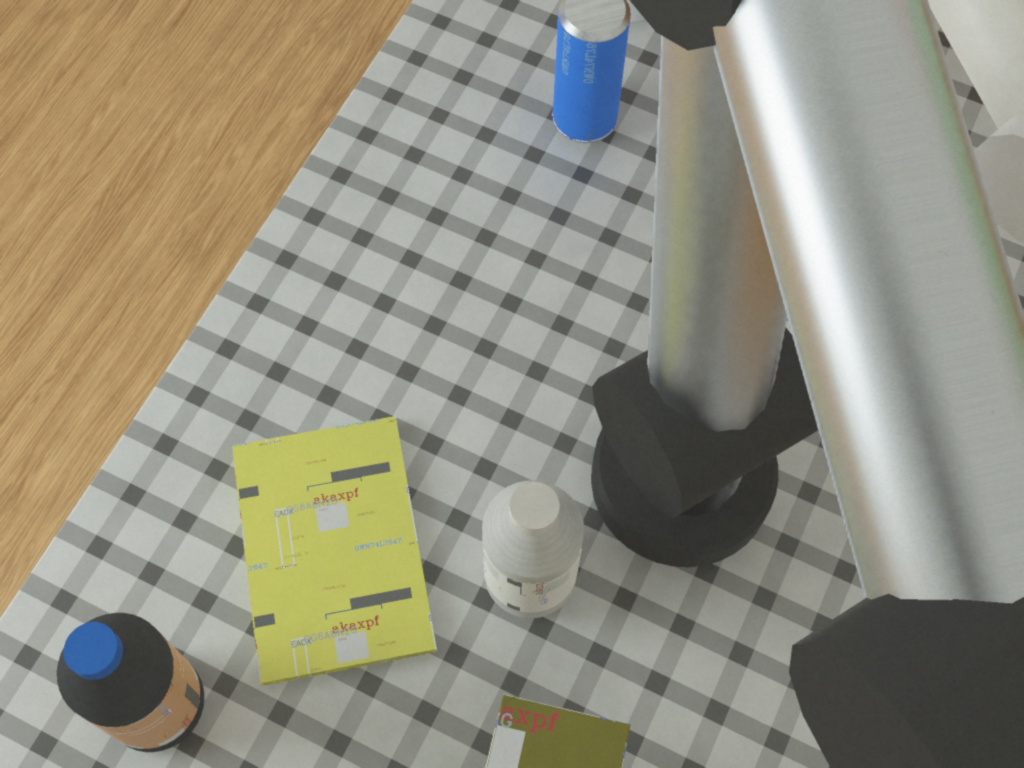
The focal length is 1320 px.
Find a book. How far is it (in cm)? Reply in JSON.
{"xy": [331, 551], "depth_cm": 91.8}
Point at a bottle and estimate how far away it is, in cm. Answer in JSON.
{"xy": [130, 682], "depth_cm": 76.6}
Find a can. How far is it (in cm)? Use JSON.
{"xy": [589, 67], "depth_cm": 98.1}
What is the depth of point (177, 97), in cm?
217.3
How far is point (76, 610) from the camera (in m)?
0.909
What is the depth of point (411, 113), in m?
1.085
